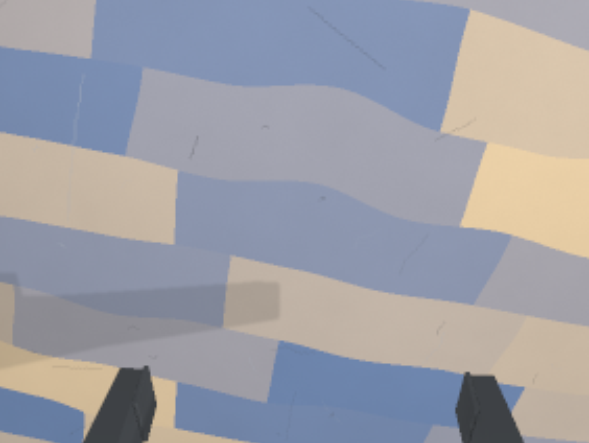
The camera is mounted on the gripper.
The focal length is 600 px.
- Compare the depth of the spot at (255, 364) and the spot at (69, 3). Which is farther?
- The spot at (255, 364), it's more distant.
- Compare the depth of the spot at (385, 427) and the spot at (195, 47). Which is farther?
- The spot at (385, 427), it's more distant.
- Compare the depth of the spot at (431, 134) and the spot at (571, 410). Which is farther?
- The spot at (571, 410), it's more distant.
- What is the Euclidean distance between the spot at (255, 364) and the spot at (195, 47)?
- Around 12.3 cm.
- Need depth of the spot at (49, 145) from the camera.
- Maybe 18.5 cm.
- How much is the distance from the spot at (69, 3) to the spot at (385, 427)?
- approx 20.2 cm
